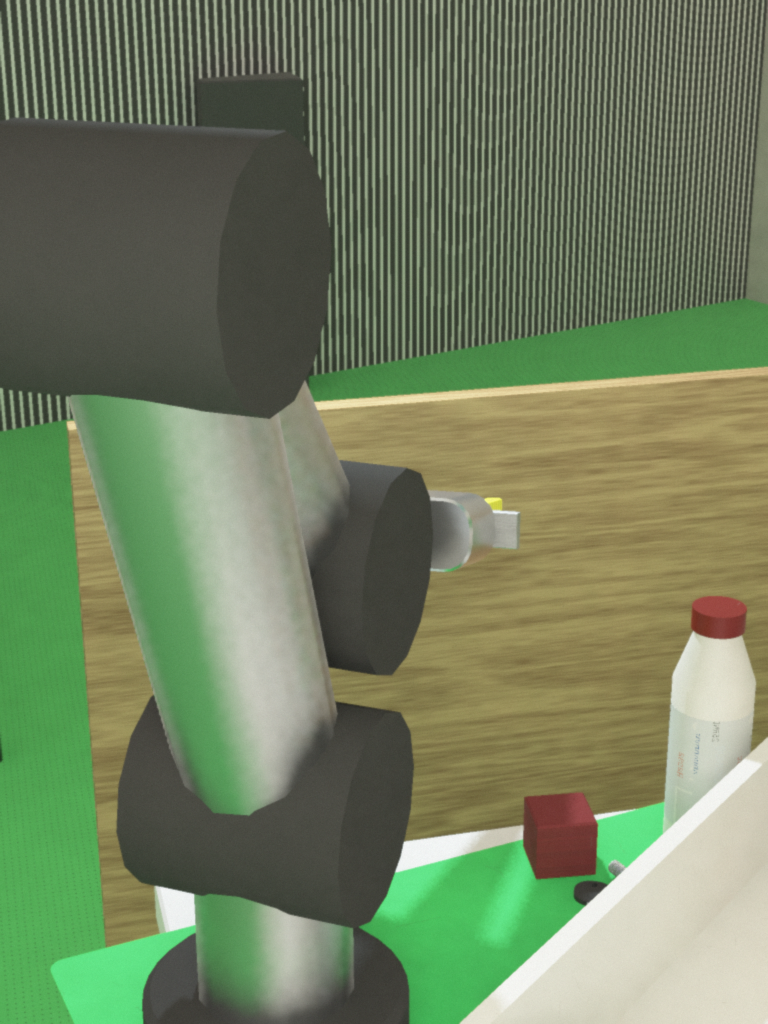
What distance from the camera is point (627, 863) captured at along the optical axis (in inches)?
37.76

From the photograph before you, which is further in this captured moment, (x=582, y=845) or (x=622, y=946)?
(x=582, y=845)

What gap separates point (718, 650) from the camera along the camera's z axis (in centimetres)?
92.7

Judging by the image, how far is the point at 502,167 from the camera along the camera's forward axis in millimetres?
4267

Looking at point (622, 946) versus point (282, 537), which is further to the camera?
point (622, 946)

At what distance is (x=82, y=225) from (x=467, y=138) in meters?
3.75

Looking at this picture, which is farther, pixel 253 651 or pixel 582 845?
pixel 582 845

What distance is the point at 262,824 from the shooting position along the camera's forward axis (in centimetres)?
71.4

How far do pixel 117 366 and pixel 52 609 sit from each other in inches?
91.87

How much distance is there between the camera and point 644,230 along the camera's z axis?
4589 mm

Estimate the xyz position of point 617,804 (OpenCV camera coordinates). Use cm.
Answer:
(20.1, 25.2, 144.8)

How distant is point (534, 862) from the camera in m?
0.94

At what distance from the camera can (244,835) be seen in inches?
28.25

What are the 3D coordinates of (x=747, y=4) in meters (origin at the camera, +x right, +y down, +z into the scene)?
(0.983, -1.373, 4.548)

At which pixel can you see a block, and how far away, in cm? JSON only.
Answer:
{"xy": [560, 835], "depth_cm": 93.5}

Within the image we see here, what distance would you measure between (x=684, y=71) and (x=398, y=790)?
158.62 inches

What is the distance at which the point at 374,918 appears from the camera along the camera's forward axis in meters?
0.91

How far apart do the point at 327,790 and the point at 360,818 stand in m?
0.03
